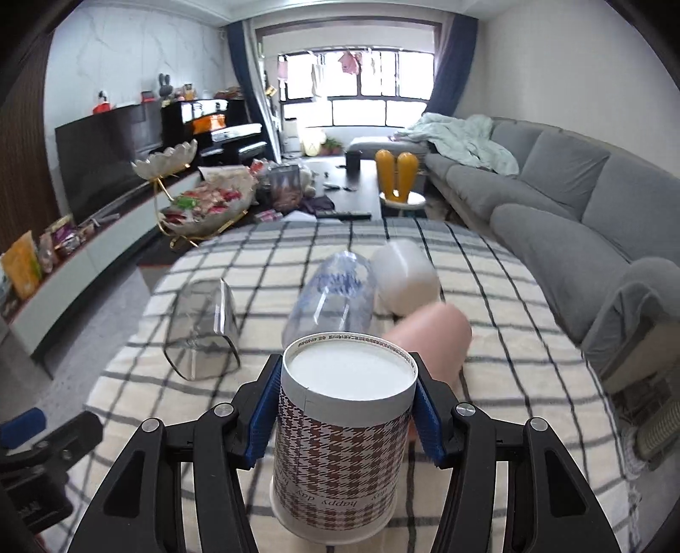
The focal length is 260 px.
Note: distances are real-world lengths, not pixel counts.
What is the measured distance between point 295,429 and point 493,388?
0.21m

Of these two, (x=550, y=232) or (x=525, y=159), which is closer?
(x=550, y=232)

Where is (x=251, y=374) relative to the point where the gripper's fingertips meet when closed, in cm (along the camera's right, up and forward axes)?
(-9.0, -4.2, 10.5)

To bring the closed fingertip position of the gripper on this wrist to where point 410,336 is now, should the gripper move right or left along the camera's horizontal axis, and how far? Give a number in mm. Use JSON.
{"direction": "right", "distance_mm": 47}

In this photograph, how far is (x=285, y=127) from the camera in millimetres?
4007

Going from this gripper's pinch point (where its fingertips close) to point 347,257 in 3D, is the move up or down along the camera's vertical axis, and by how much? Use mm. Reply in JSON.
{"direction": "up", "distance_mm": 73}

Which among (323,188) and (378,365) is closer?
(378,365)

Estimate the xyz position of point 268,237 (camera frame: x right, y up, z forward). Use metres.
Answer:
(-0.135, 0.100, 0.454)

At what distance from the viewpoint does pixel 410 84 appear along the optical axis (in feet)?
10.91

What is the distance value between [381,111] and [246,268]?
4723 millimetres

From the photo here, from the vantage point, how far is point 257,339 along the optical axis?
0.885 ft

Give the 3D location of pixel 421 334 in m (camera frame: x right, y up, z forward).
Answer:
(0.057, -0.031, 0.187)

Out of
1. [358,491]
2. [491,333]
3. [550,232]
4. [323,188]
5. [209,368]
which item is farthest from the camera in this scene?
[323,188]

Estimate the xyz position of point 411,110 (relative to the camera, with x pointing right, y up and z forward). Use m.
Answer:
(1.190, 3.219, 3.704)

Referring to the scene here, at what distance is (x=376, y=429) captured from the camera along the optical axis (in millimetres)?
75

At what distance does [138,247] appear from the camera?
1.40 metres

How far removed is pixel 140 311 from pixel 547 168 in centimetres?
253.1

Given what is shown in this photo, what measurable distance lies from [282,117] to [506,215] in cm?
452.5

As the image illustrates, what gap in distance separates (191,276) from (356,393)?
1.256ft

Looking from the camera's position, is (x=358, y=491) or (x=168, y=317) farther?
(x=168, y=317)

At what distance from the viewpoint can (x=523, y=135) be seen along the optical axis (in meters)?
1.46

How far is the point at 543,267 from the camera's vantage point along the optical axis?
628mm

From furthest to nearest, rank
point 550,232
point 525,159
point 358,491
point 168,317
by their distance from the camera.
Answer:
1. point 525,159
2. point 550,232
3. point 168,317
4. point 358,491

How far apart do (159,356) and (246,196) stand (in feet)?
1.75

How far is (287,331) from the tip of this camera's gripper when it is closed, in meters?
0.10

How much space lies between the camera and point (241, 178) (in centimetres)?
73.1

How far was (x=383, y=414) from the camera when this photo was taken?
7.5cm
